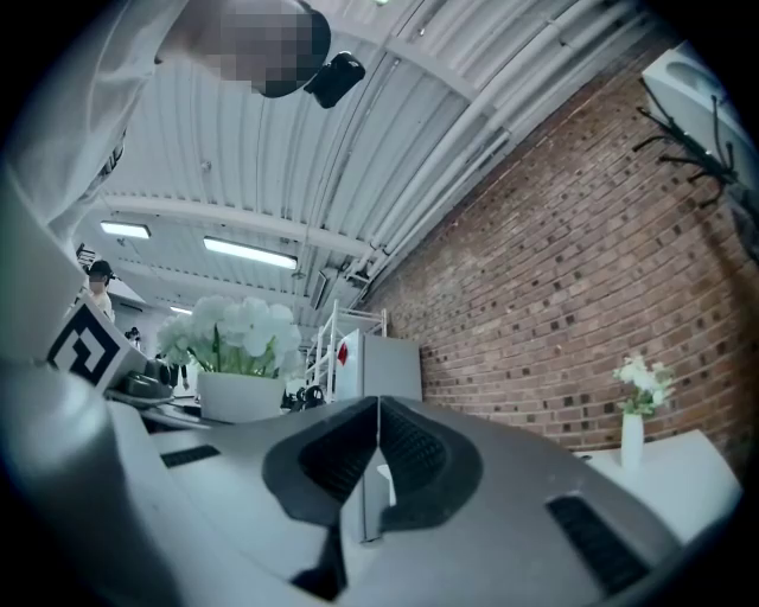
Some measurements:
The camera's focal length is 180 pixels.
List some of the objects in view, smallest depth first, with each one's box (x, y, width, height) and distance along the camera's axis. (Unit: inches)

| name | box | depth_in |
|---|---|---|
| fluorescent ceiling light | [204, 237, 94, 32] | 65.7 |
| white metal rack | [306, 300, 82, 103] | 76.5 |

